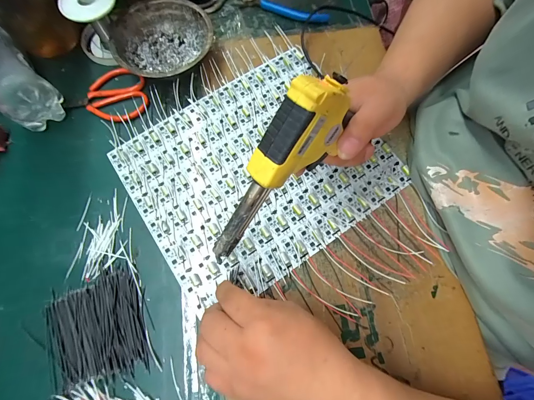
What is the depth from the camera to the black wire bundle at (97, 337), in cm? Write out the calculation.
Opposite edges: (104, 270), (122, 376)
Actual size parallel to the image plane ~ 10.9 cm
Apparent size = sqrt((122 - 104)**2 + (376 - 270)**2) = 108 px
Focal length ~ 260 px
Depth = focal length * actual size / apparent size = 260 * 10.9 / 108 = 26.2 cm
